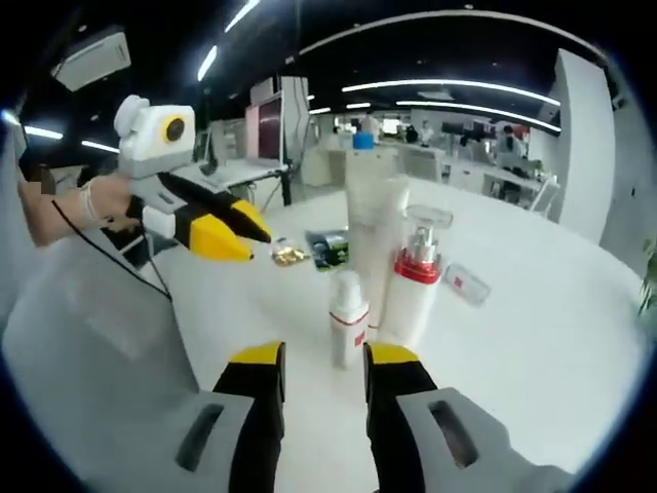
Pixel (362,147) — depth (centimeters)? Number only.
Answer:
290
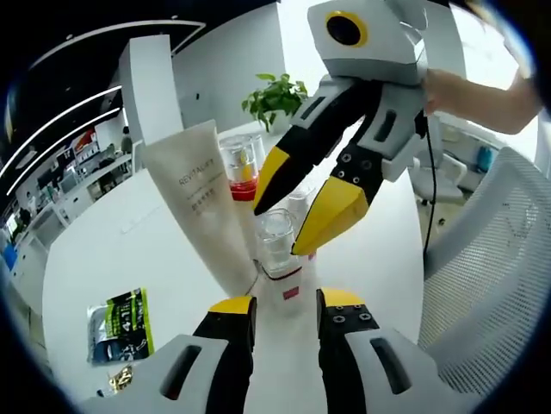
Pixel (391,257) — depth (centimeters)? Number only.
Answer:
21
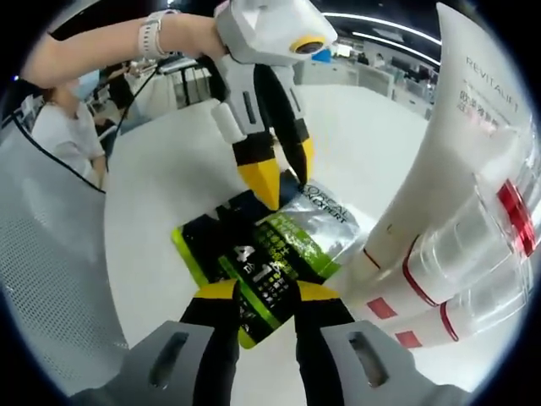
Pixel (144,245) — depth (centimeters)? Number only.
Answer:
14
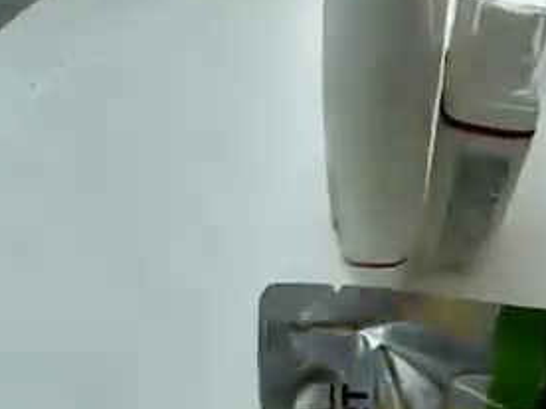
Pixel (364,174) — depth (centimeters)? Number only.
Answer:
11
